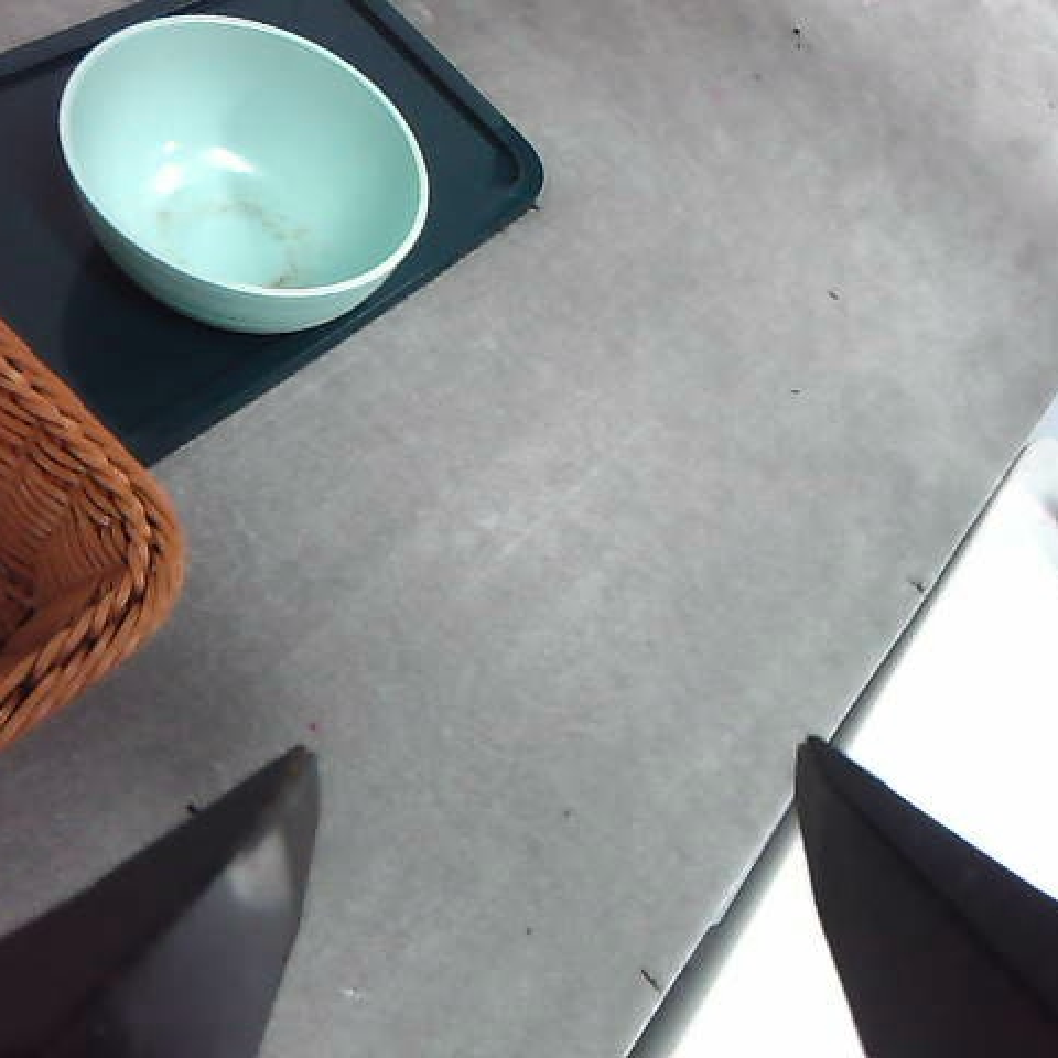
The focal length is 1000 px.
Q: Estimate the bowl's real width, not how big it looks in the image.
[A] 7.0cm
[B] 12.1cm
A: B
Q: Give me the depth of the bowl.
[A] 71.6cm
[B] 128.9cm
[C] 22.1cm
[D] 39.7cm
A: D
